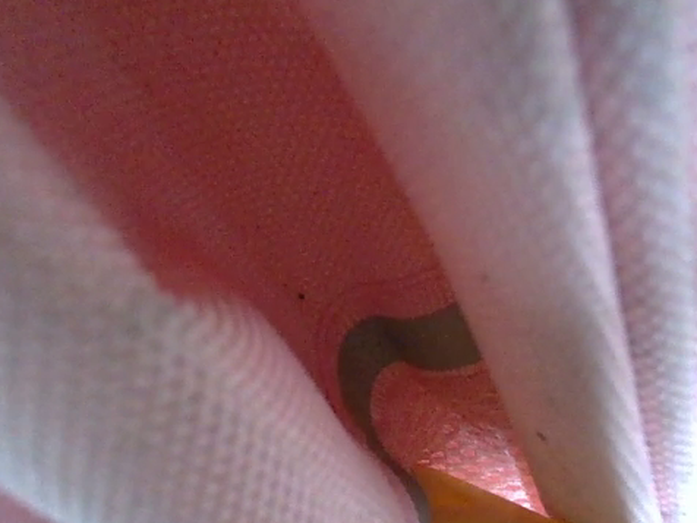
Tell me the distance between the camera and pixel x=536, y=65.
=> Around 46mm.
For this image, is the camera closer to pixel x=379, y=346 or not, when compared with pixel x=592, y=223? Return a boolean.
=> False
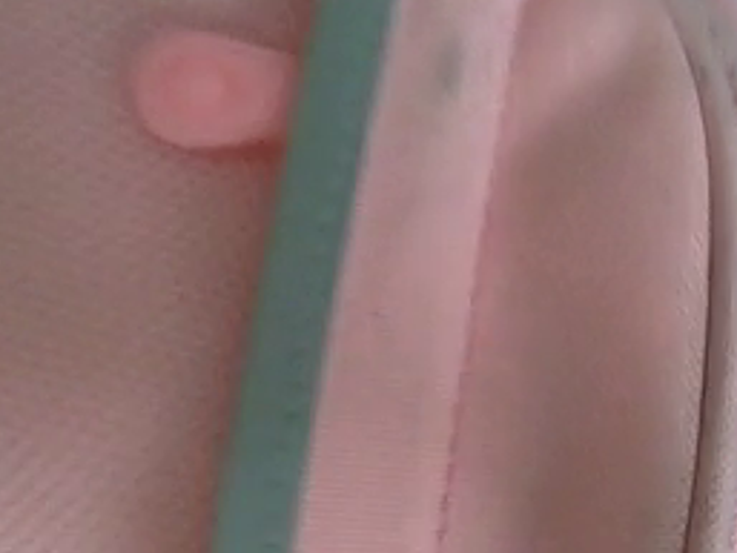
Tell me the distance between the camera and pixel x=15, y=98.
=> Around 237mm.
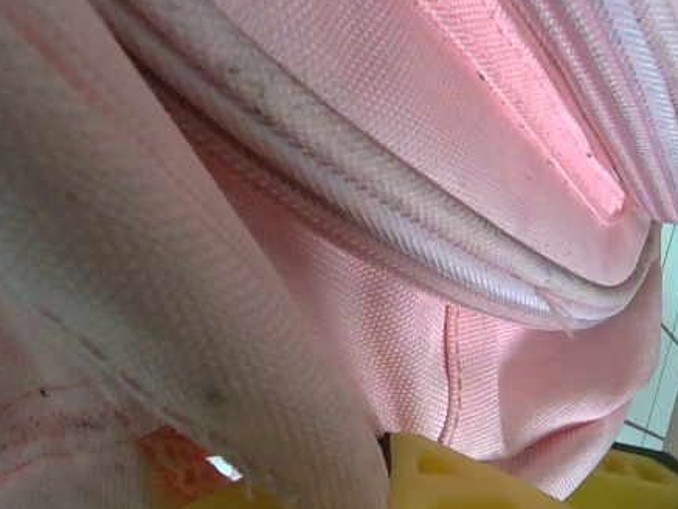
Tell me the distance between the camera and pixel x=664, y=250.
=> Around 546mm.
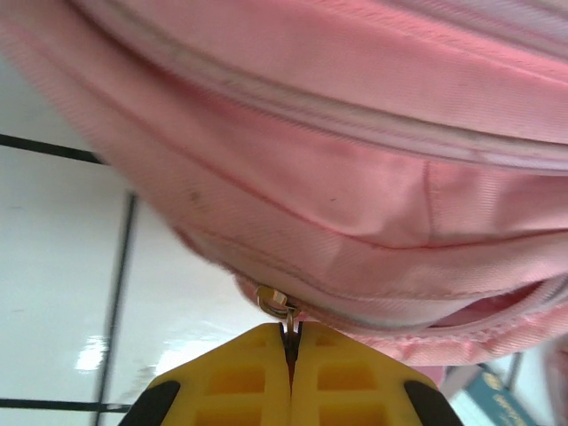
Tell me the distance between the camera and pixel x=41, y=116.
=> Around 125mm.
